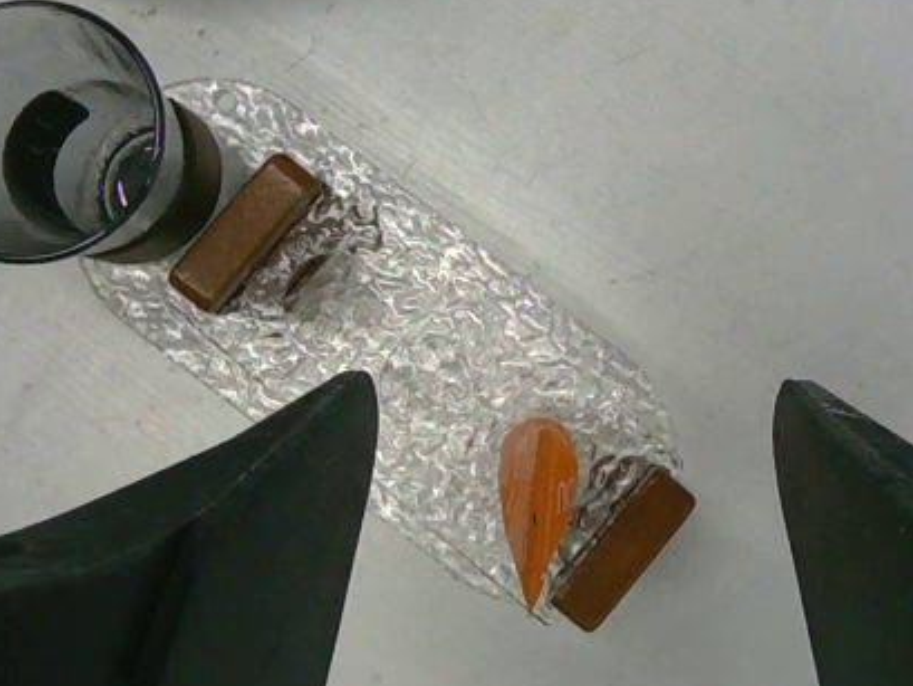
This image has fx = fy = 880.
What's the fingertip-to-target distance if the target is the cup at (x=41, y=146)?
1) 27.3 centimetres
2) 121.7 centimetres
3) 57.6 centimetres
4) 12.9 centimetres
1)

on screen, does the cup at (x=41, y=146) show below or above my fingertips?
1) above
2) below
1)

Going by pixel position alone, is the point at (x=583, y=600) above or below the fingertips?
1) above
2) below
2)

